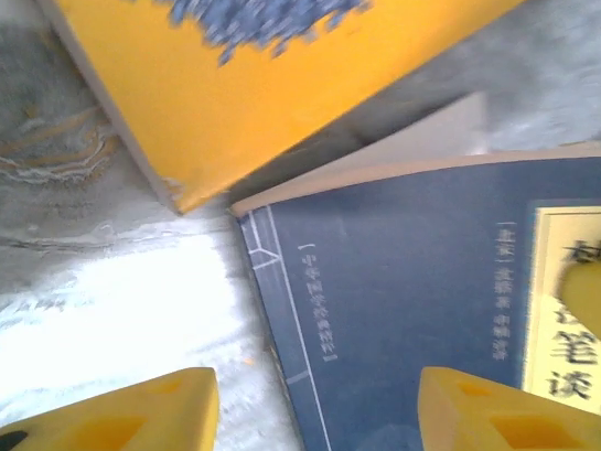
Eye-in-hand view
[request] Is the point at (139, 1) more than 200mm from where the picture was taken? True or false?
[reply] False
[request] Tell me how far into the scene the point at (587, 419) sits, measured from the camera.
[reply] 66mm
[request] Depth to the point at (510, 301), please.
[reply] 140mm
[request] how far away is the point at (137, 289) from the camera in this shot
[reply] 128mm
[request] Calculate the distance from the point at (92, 404) to the point at (139, 1).
[reply] 83mm
